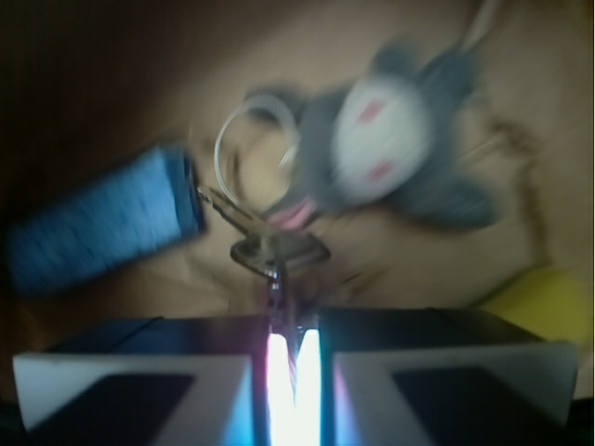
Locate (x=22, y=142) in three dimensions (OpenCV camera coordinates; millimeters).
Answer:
(-89, -29, 97)

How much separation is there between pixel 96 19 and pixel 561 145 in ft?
0.56

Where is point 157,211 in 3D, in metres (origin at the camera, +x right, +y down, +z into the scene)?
(-0.041, -0.005, 0.099)

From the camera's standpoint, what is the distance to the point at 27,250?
97mm

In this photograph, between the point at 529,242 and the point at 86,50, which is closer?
the point at 86,50

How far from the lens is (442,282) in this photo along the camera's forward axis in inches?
4.71

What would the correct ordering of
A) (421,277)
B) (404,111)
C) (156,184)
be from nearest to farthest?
(404,111)
(156,184)
(421,277)

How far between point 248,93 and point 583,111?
135mm

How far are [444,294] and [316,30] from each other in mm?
113

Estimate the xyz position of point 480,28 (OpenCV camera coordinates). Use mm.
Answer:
(69, -69, 98)

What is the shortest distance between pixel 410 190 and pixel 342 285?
50mm

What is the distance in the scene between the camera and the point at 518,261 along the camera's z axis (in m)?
0.12

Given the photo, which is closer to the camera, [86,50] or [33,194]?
[86,50]

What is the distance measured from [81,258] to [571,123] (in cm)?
19.1

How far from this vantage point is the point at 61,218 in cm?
9.7

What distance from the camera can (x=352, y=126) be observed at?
80 mm

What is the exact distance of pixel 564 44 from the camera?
0.11 metres

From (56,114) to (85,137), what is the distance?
13mm

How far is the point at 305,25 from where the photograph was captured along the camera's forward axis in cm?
11.1

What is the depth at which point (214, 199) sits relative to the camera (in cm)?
11.6

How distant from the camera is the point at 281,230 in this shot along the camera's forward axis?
0.11 metres

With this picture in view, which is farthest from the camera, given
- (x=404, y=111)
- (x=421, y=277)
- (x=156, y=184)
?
(x=421, y=277)

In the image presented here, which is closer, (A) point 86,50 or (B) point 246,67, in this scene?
(A) point 86,50
